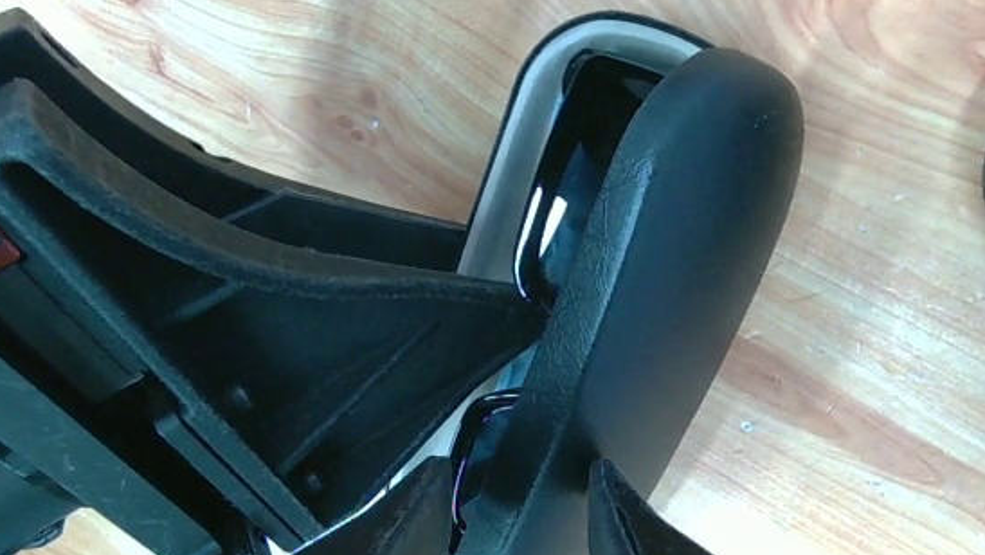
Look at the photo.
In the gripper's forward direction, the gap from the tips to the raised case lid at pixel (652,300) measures 20 mm.
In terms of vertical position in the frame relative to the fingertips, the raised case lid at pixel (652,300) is further up.
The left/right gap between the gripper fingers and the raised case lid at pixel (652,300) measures 27 mm right.
